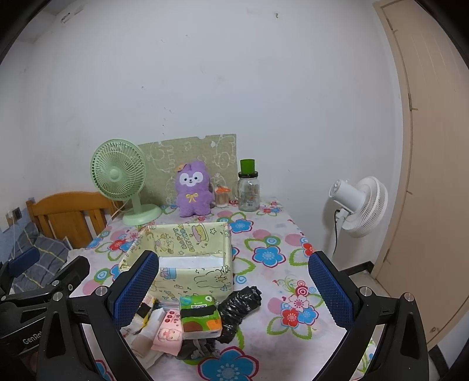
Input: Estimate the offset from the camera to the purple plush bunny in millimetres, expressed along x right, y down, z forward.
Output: -136, -6, 631
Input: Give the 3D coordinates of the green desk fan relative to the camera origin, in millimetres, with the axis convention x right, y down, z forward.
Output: -361, -105, 478
